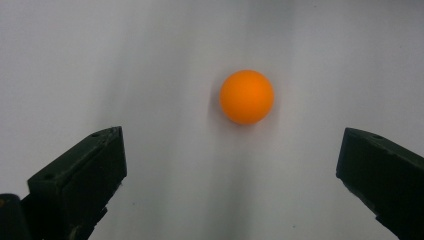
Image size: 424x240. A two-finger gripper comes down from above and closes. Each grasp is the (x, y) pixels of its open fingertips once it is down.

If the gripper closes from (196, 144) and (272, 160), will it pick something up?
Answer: No

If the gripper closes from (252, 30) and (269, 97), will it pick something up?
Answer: No

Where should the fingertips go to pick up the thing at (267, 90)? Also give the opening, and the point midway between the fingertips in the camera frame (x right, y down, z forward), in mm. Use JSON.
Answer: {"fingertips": [[208, 95], [282, 110]], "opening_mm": 61, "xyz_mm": [26, -14, 176]}

